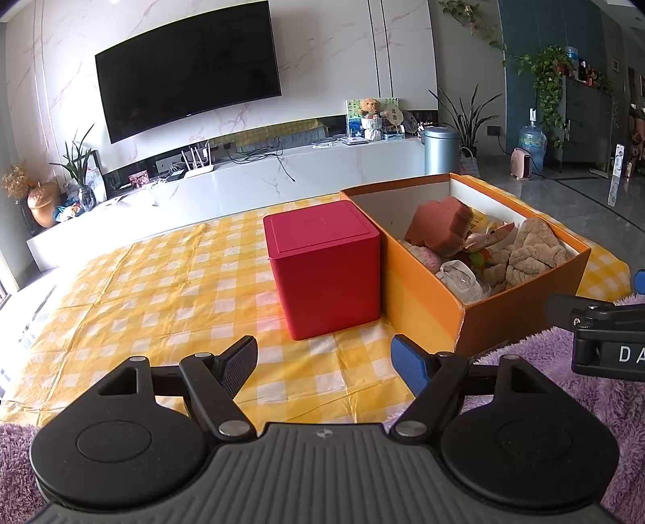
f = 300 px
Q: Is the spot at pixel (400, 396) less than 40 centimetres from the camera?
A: yes
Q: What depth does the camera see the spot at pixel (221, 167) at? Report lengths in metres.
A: about 1.751 metres
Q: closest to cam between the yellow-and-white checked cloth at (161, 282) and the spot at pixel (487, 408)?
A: the spot at pixel (487, 408)
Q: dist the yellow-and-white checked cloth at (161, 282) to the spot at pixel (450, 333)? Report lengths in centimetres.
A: about 49.3 centimetres
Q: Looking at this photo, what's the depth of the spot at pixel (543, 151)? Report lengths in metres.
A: about 2.021 metres
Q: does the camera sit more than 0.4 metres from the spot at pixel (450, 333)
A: no
